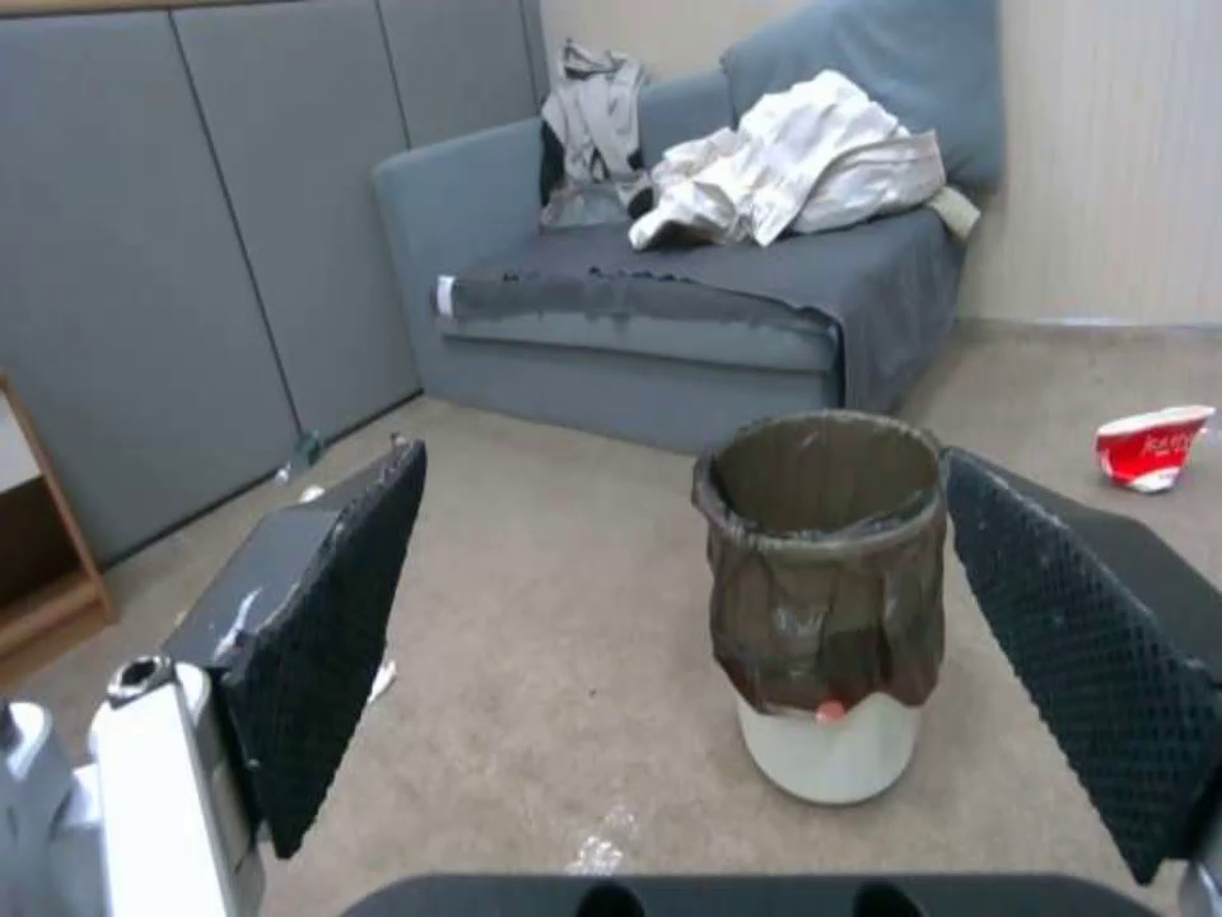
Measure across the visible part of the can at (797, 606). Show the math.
True size ~ 22.0 cm
Edge pixels: (709, 606), (942, 606)
Size in the image = 942 - 709 = 233 px
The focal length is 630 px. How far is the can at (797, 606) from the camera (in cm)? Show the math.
Distance = focal length * true size / size in the image = 630 * 22.0 / 233 = 59.5 cm
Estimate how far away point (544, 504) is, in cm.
128.9
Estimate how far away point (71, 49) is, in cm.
138.3
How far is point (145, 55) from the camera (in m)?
1.47
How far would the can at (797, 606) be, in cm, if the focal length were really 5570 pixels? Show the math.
Distance = focal length * true size / size in the image = 5570 * 22.0 / 233 = 525.9 cm
